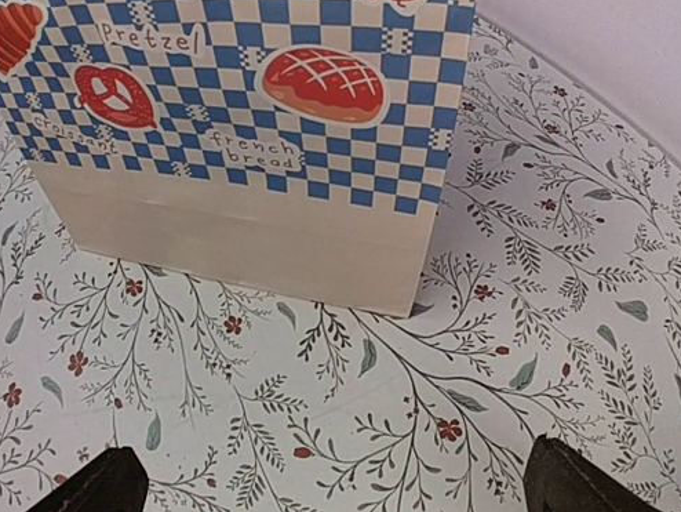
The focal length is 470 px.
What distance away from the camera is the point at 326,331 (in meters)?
0.322

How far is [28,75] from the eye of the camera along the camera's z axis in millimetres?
213

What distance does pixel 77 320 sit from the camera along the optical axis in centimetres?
32.2

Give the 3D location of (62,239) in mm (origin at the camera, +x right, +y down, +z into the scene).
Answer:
(-243, -13, 363)

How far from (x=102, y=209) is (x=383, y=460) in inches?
9.94

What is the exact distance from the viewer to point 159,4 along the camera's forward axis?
0.530ft

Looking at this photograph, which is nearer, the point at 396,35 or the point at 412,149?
the point at 396,35

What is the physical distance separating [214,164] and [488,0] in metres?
0.522

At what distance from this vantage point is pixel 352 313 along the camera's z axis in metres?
0.329

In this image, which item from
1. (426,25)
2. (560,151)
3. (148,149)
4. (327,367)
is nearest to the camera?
(426,25)

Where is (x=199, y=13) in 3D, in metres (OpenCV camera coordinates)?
(-0.056, -0.096, 0.164)

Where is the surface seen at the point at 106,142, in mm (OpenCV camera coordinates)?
(-138, -66, 249)

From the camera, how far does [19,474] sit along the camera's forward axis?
0.254 metres

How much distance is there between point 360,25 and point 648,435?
322 mm

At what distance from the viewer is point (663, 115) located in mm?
429

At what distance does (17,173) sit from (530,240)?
504mm

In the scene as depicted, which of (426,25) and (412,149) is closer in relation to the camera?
(426,25)

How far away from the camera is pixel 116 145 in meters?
0.249

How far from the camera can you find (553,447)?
0.086 metres

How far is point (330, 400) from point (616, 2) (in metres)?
0.499

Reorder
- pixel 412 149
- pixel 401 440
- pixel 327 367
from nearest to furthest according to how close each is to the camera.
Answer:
pixel 412 149 < pixel 401 440 < pixel 327 367

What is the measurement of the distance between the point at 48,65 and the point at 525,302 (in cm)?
34.8

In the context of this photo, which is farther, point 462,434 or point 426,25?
point 462,434
